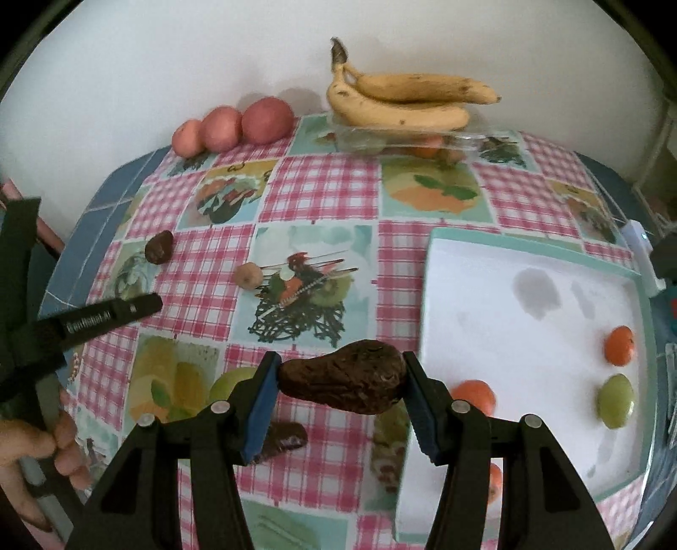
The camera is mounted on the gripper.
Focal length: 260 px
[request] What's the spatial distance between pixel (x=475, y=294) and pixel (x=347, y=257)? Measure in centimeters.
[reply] around 11.4 centimeters
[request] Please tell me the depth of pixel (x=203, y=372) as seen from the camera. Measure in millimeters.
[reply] around 194 millimeters
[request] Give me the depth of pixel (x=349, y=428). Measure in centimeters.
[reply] around 16.5 centimeters
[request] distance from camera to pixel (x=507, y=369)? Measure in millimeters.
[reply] around 162 millimeters
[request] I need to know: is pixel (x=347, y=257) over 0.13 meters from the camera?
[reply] yep
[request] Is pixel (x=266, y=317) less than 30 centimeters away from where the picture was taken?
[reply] yep
